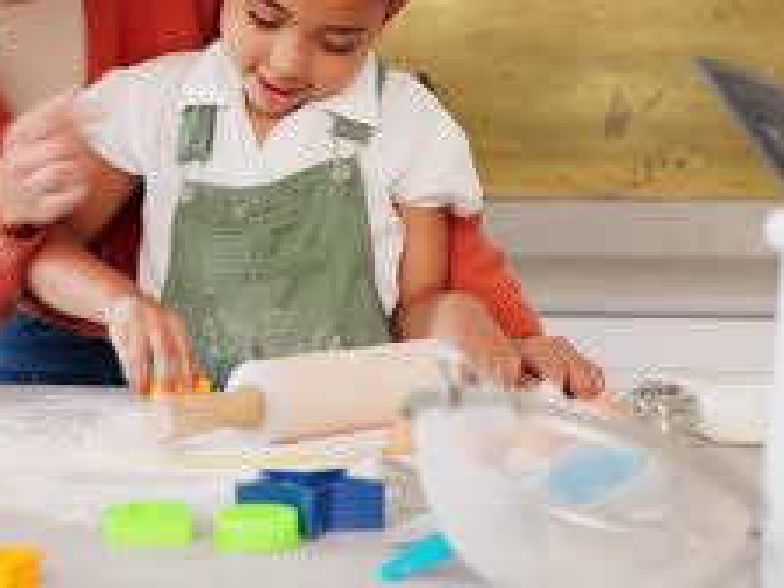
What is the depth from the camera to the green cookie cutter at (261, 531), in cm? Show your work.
Edge pixels: (211, 529), (300, 529)
True size parallel to the image plane ≈ 3.8 cm
Size in the image = 300 − 211 = 89 px
Focal length ≈ 1690 px
Distance from the camera = focal length × true size / size in the image = 1690 × 3.8 / 89 = 72.2 cm
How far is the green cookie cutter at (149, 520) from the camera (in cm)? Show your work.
Edge pixels: (100, 523), (196, 523)
True size parallel to the image plane ≈ 4.1 cm
Size in the image = 196 − 100 = 96 px
Distance from the camera = focal length × true size / size in the image = 1690 × 4.1 / 96 = 72.2 cm
